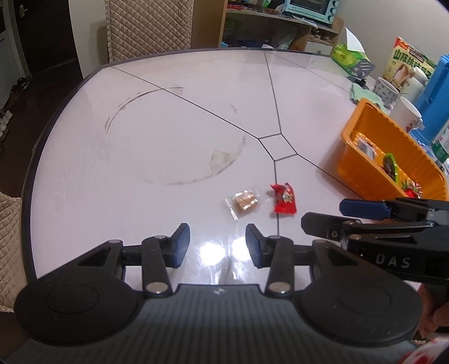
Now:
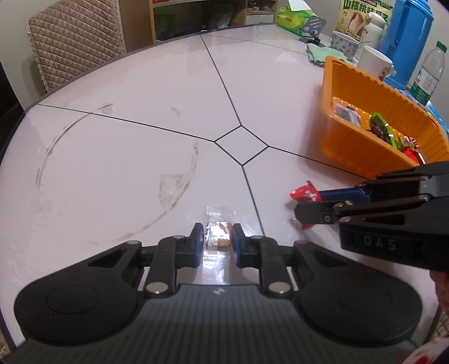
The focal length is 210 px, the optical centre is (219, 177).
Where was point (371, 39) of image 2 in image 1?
[409, 92]
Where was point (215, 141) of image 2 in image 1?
[259, 139]
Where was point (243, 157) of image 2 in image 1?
[276, 155]
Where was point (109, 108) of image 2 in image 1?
[180, 90]
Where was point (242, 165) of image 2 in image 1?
[274, 161]
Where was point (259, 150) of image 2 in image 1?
[289, 154]
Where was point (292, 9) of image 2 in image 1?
[348, 48]
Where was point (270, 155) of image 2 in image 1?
[297, 161]
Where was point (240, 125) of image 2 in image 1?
[280, 133]
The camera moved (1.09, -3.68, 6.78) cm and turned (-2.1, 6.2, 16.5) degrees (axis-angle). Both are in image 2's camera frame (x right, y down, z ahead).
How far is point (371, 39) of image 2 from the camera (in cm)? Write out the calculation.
In image 1: (409, 92)
Lens distortion: too large to triangulate
Depth ≈ 40.4 cm
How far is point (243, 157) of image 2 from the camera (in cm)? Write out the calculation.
In image 1: (276, 155)
Lens distortion: small
Without the rotation = (276, 155) rotated by (2.1, -6.2, -16.5) degrees = (243, 136)
Parallax in y = 136 − 157 = -21 px
Pixels from centre = 136 − 177 = -41 px
Depth = (focal length × move down − pixels from centre × move ahead) ÷ parallax = (210 × (-3.68) − (-41) × 6.78) ÷ (-21) = (-772.8 − (-277.98)) ÷ (-21) = -494.82 ÷ (-21) = 23.6 cm
